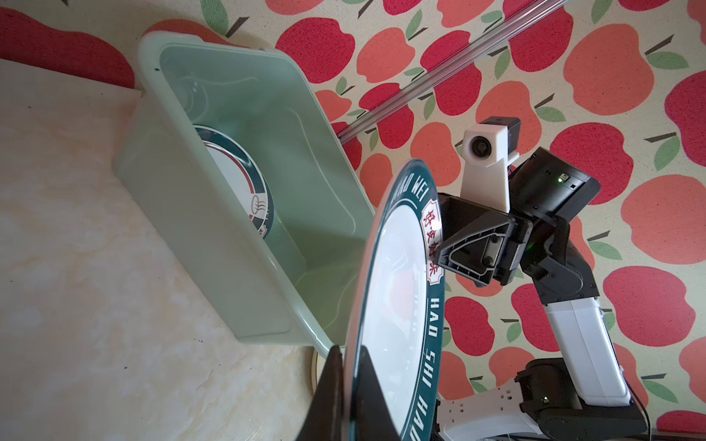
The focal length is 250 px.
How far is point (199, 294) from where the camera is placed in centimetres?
35.7

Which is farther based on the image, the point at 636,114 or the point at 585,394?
the point at 636,114

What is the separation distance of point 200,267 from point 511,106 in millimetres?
798

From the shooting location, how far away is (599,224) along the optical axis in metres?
0.606

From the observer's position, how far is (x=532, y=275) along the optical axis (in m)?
0.298

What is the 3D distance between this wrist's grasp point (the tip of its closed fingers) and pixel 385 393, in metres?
0.068

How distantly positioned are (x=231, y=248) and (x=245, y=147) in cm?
27.2

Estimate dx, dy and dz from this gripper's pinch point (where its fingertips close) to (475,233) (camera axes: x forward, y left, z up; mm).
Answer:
(122, -113, 36)

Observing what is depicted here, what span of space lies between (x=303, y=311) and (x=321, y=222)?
0.904 ft

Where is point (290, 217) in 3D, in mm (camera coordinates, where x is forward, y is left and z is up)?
(533, 124, -2)

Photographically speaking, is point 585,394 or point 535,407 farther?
point 535,407

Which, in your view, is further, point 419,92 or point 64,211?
point 419,92

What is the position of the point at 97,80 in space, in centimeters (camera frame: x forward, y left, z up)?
(35.2, 35.8, 18.2)

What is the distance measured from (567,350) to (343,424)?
1.321 feet

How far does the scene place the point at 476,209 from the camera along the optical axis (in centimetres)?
24.3

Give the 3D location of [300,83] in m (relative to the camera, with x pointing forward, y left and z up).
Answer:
(0.403, 0.077, 0.202)

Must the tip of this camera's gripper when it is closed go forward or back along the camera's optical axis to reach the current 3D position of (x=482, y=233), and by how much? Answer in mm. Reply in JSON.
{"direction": "forward", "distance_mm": 127}

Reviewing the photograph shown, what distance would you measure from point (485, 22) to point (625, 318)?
2.517 feet

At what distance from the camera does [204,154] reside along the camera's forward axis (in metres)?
0.216

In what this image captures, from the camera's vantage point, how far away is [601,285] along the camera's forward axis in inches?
24.47

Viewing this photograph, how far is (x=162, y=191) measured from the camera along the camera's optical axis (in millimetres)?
287

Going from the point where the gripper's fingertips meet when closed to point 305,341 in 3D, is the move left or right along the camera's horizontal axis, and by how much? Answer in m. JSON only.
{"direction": "left", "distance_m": 0.050}

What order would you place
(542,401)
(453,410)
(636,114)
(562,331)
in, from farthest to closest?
1. (636,114)
2. (453,410)
3. (542,401)
4. (562,331)

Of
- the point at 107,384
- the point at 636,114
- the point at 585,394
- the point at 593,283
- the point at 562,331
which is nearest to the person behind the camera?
the point at 107,384

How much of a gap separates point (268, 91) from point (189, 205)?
9.02 inches

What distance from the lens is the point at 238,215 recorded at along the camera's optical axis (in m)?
0.226

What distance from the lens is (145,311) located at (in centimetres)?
30.1
